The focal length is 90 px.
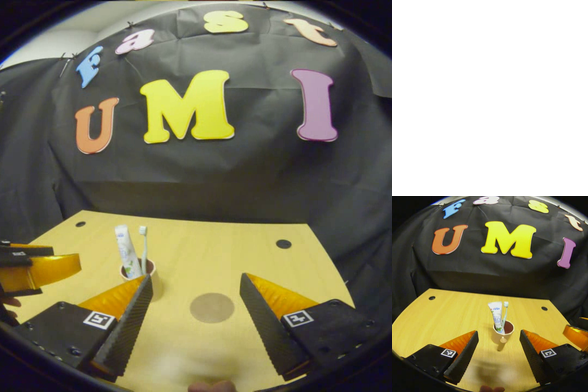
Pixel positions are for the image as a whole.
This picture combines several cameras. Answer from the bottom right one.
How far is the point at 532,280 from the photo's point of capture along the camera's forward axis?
57.6 cm

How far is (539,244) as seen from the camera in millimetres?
437

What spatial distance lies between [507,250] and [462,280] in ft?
1.281

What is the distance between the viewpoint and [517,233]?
41.5 cm

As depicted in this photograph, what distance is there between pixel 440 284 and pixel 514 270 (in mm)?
585

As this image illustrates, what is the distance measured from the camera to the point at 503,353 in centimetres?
23.8

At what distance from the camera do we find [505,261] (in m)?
0.527

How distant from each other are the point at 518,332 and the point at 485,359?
0.633 ft

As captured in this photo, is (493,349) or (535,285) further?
(535,285)

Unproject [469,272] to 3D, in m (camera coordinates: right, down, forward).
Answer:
(-0.149, -0.168, 0.579)

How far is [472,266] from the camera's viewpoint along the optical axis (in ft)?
1.825

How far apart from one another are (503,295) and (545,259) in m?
0.453

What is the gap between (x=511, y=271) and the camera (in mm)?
557

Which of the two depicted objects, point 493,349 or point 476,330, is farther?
point 476,330

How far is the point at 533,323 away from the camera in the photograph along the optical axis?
1.257 feet

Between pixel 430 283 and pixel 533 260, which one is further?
pixel 430 283

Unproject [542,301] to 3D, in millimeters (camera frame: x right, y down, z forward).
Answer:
(414, 67, 600)

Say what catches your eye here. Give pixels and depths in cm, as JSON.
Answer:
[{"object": "wooden desktop", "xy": [447, 315], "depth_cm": 39.5}, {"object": "cup", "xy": [502, 334], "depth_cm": 22.9}]
